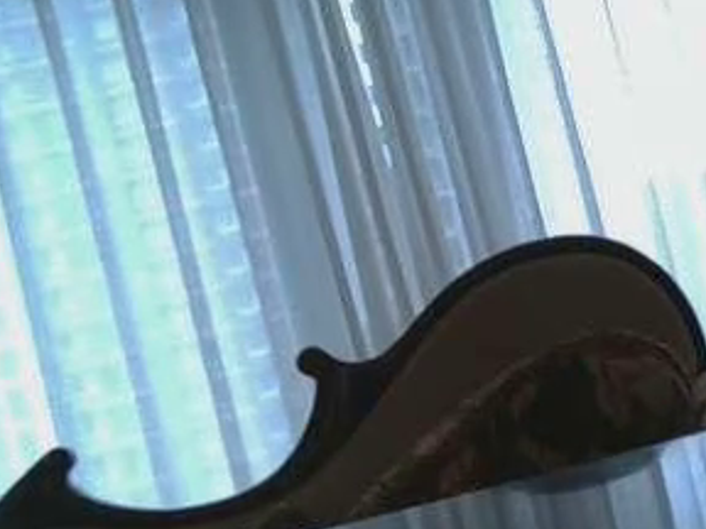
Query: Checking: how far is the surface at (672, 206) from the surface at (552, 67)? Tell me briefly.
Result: 0.50 m
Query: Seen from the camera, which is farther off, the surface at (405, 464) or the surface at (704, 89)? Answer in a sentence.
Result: The surface at (704, 89) is farther.
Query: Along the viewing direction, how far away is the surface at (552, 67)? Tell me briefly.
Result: Close to 2.61 m.
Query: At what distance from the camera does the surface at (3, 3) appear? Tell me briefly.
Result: 2.70 m, roughly.
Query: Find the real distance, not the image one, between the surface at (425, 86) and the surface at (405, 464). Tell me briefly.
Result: About 1.23 m apart.
